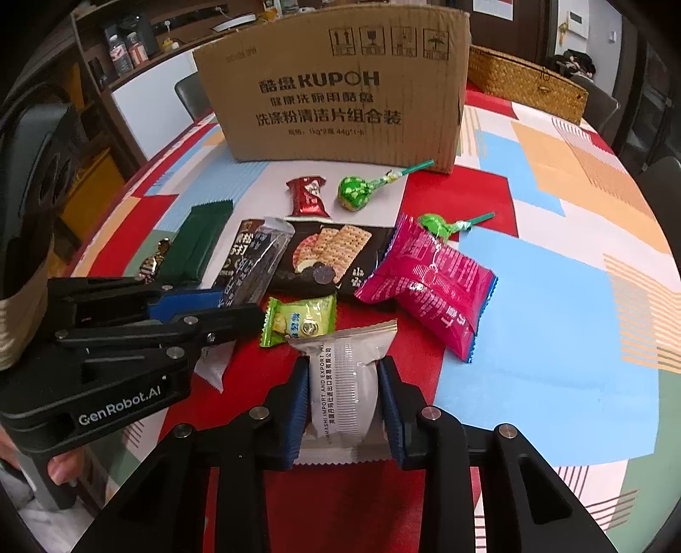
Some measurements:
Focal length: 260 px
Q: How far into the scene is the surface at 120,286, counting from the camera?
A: The surface at 120,286 has a depth from the camera of 11.2 centimeters.
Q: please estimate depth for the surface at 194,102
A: The depth of the surface at 194,102 is 56.9 centimeters.
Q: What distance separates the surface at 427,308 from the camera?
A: In this image, the depth of the surface at 427,308 is roughly 12.2 centimeters.
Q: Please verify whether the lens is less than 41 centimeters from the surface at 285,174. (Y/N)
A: Y.
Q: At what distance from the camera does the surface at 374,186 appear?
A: From the lens, the surface at 374,186 is about 18.1 centimeters away.
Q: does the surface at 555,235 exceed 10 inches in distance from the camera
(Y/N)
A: N.
